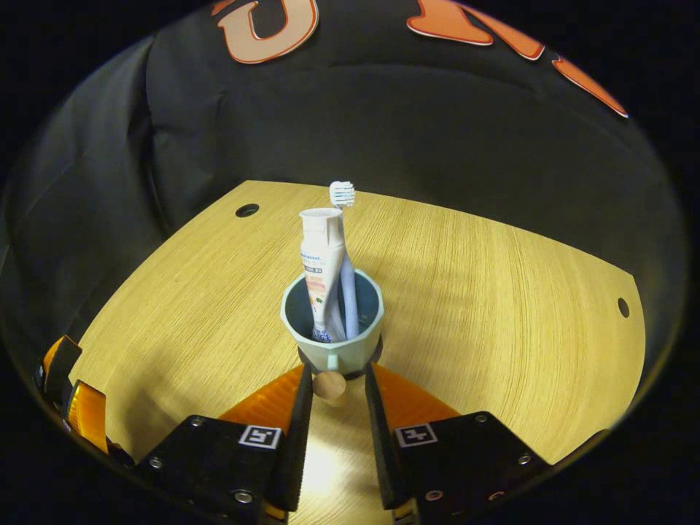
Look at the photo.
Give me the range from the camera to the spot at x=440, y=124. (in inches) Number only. 11
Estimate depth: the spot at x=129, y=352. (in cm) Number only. 21
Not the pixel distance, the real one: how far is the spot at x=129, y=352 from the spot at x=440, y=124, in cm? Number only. 59
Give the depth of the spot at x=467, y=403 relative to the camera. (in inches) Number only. 6
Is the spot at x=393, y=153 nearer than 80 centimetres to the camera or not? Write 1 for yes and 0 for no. 1
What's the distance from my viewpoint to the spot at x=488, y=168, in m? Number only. 0.30
